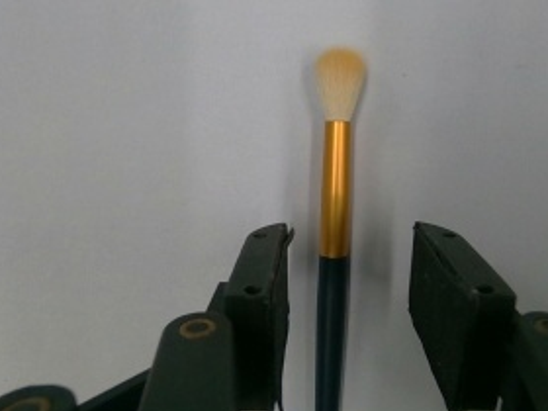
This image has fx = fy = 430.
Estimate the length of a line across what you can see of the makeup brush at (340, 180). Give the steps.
Real span ≈ 10.1 cm
Opposite edges: (340, 49), (340, 406)
Span in the image = 406 - 49 = 357 px
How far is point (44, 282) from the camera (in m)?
0.14
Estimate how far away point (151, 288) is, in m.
0.13
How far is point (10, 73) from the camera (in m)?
0.12
